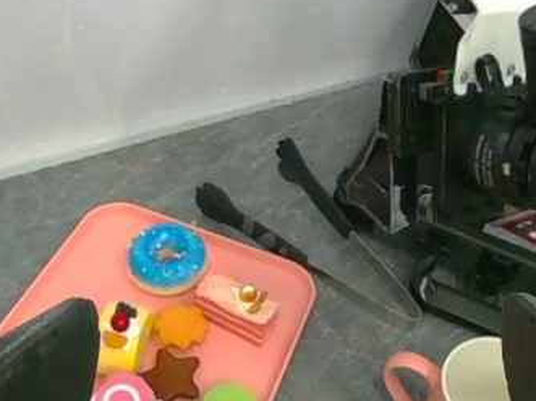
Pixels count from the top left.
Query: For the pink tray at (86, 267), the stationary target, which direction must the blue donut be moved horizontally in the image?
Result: left
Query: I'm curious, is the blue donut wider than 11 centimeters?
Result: no
